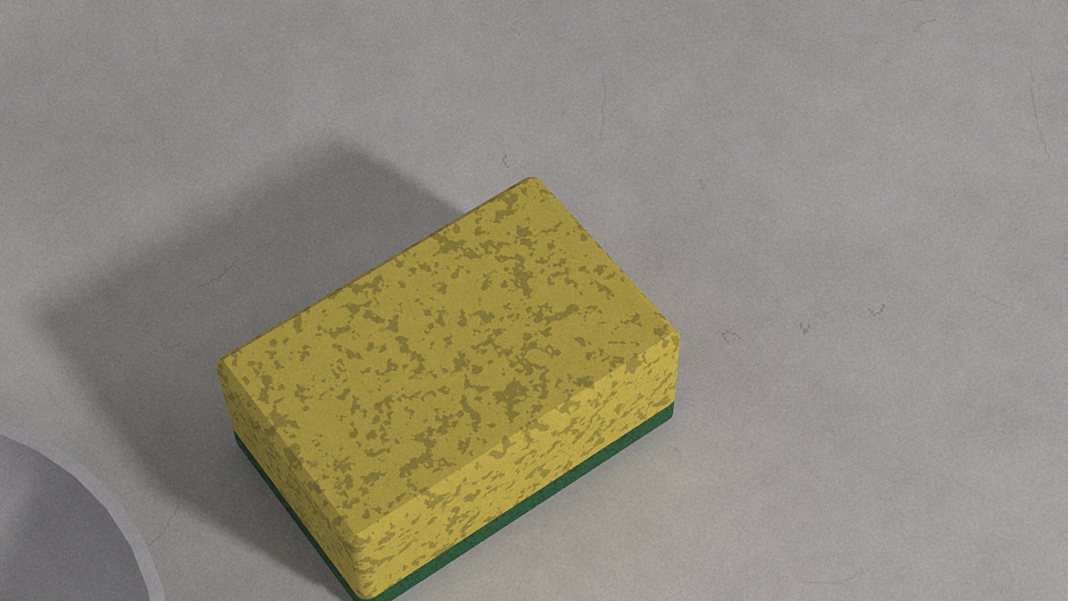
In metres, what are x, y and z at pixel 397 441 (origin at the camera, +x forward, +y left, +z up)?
(0.437, 0.029, -0.030)

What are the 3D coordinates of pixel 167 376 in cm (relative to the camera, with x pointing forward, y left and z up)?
(48.8, 8.7, -1.8)

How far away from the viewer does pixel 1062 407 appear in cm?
48.0

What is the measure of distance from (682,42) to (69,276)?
6.71 inches

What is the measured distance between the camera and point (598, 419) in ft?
1.489

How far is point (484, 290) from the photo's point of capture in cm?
45.8

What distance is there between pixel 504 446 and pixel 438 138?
11.7cm

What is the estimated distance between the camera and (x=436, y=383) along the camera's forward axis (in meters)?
0.444

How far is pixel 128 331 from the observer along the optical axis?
495mm

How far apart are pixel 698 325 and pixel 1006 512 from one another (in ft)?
0.278

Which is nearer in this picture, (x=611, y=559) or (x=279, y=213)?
(x=611, y=559)

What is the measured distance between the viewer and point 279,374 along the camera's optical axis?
17.56 inches

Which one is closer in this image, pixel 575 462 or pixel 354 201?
pixel 575 462

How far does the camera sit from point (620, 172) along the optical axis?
20.45 inches

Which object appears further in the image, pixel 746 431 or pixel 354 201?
pixel 354 201

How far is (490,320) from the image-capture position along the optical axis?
453 mm

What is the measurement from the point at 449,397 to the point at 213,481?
66 mm
